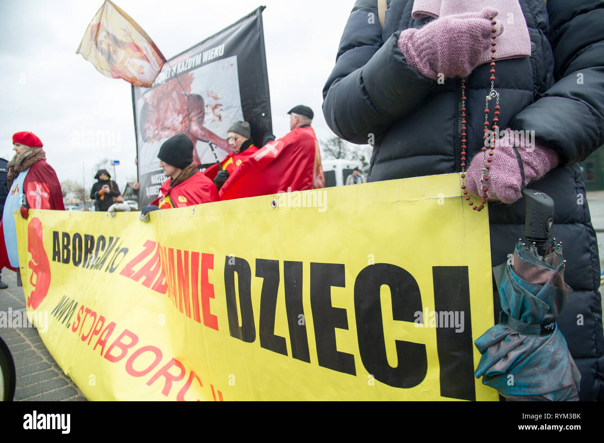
What's the actual width across the pink knitted glove @ (450, 44)?
Options: 10cm | 2cm | 5cm | 22cm
10cm
Would you mind estimating how wide the folded umbrella is?
Options: 8cm | 5cm | 13cm | 4cm
13cm
Which is at a greater distance from the camera, the pink knitted glove @ (450, 44) or the yellow banner @ (269, 297)?
Options: the yellow banner | the pink knitted glove
the yellow banner
